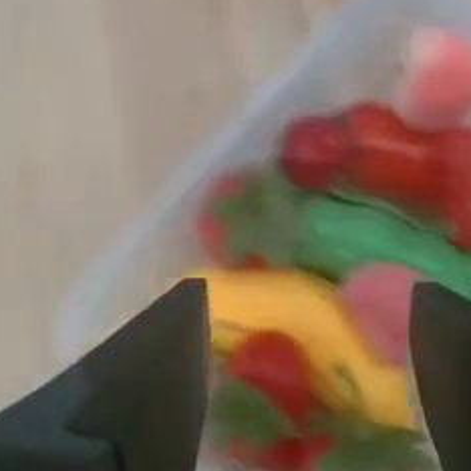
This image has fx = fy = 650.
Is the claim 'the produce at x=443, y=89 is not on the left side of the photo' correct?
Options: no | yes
yes

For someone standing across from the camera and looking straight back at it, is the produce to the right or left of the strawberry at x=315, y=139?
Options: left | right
left

